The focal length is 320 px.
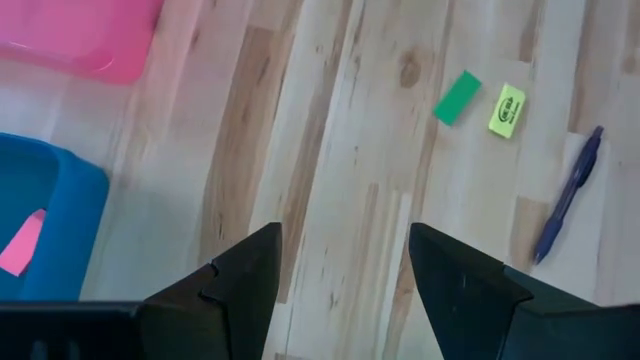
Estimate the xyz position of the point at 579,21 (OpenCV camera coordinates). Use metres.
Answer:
(0.249, -0.157, 0.311)

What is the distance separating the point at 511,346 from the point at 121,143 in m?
0.304

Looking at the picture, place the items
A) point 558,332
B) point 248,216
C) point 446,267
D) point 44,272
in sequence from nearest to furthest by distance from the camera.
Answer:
point 558,332
point 446,267
point 44,272
point 248,216

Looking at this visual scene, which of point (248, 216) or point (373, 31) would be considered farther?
point (373, 31)

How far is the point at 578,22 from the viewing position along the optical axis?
0.311 m

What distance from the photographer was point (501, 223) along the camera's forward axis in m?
0.288

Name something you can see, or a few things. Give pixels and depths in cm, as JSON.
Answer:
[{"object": "yellow eraser", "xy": [509, 111], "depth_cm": 29.4}, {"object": "green eraser", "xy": [457, 99], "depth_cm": 29.4}]

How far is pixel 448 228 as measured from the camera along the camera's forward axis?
0.284m

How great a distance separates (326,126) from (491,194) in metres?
0.160

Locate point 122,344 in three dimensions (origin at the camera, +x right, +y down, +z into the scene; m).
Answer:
(-0.022, 0.018, 0.036)

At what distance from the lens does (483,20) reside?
12.01 inches

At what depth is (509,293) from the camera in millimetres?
62

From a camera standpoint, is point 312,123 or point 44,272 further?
point 312,123

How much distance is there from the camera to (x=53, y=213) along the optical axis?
0.664 feet

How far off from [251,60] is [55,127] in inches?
6.89

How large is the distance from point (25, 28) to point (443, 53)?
0.368m

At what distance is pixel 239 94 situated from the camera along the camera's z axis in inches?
11.18

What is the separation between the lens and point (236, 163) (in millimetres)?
278
